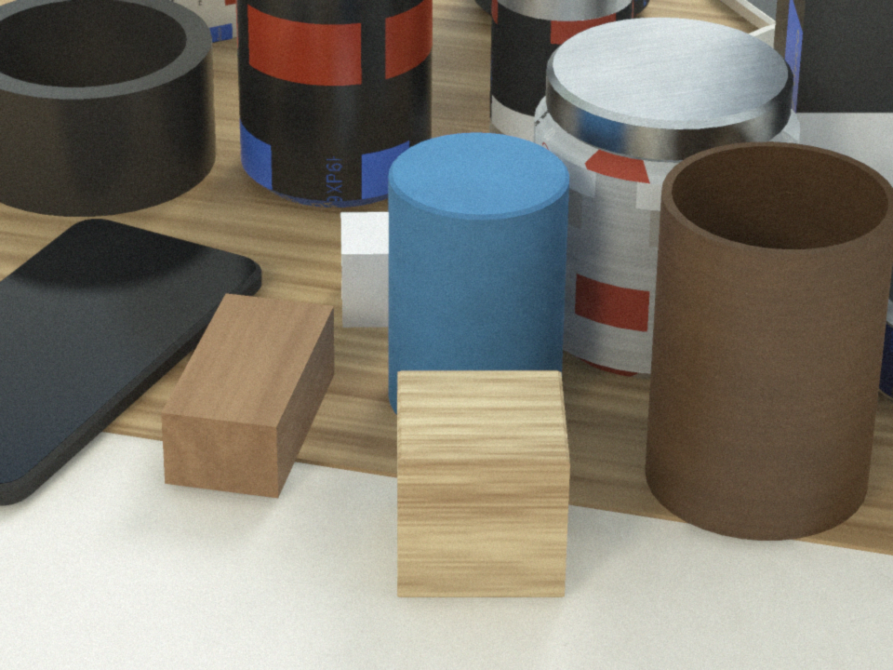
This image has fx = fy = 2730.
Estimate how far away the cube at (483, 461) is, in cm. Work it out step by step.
Real size ≈ 6.8 cm
Opposite edges: (483, 371), (483, 596)
Size in the image = 596 - 371 = 225 px
Distance from the camera = focal length · real size / size in the image = 2730 · 6.8 / 225 = 82.5 cm
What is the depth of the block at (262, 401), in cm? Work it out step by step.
Real size ≈ 4.5 cm
Opposite edges: (186, 366), (311, 423)
Size in the image = √((311 - 186)² + (423 - 366)²) = 137 px
Distance from the camera = focal length · real size / size in the image = 2730 · 4.5 / 137 = 89.7 cm
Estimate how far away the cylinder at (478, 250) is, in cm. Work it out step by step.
Real size ≈ 7.7 cm
Opposite edges: (478, 133), (479, 370)
Size in the image = √((479 - 478)² + (370 - 133)²) = 237 px
Distance from the camera = focal length · real size / size in the image = 2730 · 7.7 / 237 = 88.7 cm
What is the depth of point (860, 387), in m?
0.815
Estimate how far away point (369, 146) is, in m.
0.990
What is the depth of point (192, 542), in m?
0.830
